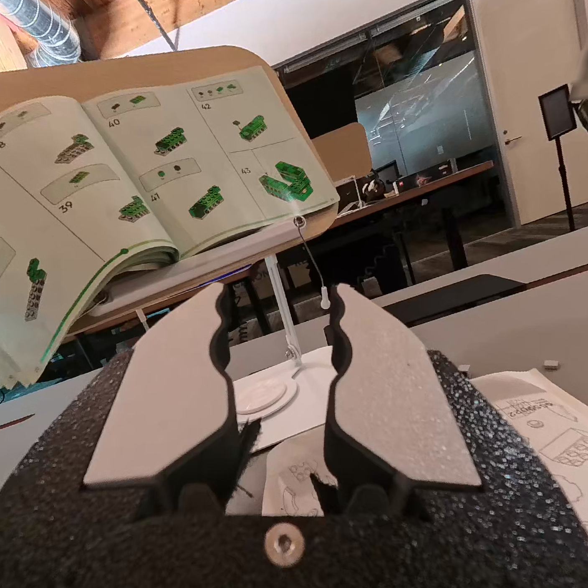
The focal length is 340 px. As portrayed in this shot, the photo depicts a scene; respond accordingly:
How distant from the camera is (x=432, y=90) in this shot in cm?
368.2

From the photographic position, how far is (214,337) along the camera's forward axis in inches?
3.76

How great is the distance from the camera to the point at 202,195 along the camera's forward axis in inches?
12.03

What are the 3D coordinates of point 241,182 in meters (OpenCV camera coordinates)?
(-0.052, -0.105, 0.330)

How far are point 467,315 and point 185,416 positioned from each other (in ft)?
1.297

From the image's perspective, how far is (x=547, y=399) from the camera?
7.91 inches

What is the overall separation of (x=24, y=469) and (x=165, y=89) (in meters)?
0.374

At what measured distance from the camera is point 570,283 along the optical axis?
1.277 ft

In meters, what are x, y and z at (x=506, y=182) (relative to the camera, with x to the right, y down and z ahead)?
(2.242, -1.154, 3.749)

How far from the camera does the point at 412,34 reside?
3583 mm

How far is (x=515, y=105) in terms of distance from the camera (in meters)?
3.674

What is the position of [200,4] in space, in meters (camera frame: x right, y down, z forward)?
(-0.905, -2.744, 3.348)

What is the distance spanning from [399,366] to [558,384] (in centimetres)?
22.4

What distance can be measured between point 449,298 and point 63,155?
45.8 centimetres

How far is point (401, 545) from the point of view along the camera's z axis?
4.8 centimetres

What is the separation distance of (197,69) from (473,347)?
39.8 cm

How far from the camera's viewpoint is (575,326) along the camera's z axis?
0.993 ft

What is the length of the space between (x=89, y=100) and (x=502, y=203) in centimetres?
445.0
